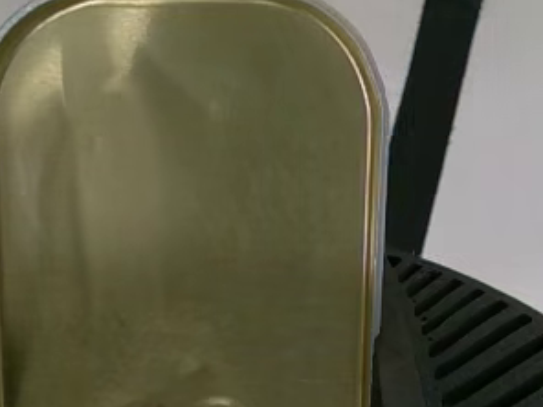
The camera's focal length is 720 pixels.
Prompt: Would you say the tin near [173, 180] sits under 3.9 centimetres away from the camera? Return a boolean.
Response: False

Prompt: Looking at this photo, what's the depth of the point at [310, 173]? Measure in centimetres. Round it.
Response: About 9 centimetres.

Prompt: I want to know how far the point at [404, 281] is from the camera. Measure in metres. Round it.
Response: Around 0.11 metres.

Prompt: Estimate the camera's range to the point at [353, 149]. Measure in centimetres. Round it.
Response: Maybe 9 centimetres.

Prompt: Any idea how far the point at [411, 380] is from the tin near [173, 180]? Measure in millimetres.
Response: Estimated: 39 millimetres.

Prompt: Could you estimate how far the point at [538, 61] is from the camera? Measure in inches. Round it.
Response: Around 10 inches.

